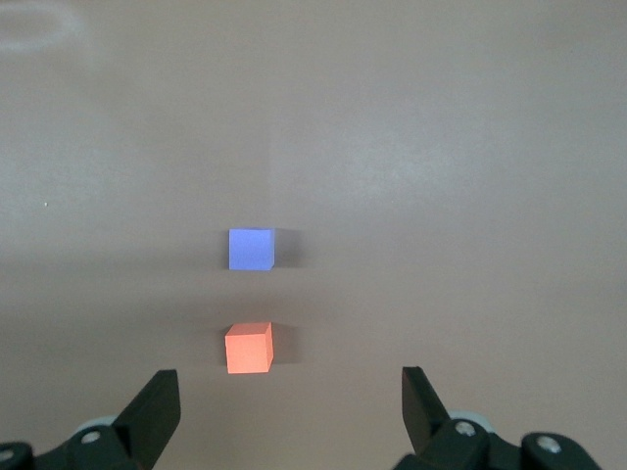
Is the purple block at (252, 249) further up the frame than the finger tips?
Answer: yes
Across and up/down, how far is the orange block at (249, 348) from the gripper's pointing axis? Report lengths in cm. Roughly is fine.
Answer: left 9 cm, then down 16 cm
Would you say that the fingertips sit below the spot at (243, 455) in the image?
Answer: no
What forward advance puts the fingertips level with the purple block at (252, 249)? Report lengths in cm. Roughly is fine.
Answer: 39 cm
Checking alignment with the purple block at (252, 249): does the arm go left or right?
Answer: left
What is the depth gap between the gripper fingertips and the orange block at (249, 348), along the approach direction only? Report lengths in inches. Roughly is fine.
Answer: 15 in
